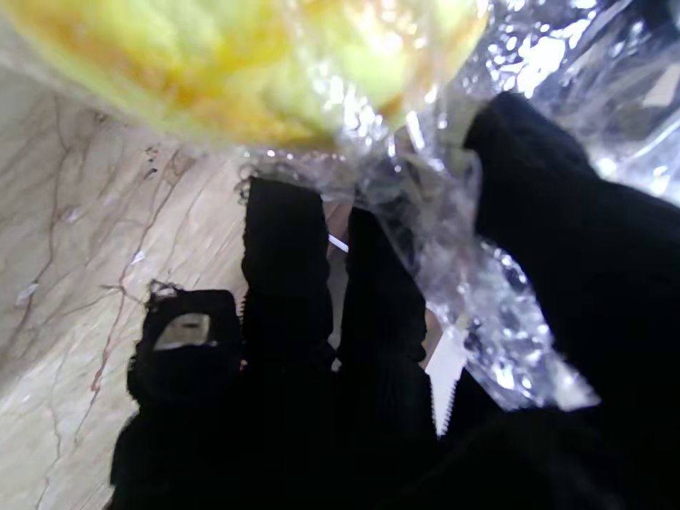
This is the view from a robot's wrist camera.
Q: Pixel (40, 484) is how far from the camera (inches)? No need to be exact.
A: Roughly 11 in.
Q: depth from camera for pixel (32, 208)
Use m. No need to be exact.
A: Roughly 0.14 m.
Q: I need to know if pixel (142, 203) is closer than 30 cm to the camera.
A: Yes.
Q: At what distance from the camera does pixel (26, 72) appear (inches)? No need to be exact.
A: Roughly 5 in.
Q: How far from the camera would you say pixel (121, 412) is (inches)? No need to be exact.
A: Roughly 13 in.
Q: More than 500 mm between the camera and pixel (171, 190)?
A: No.
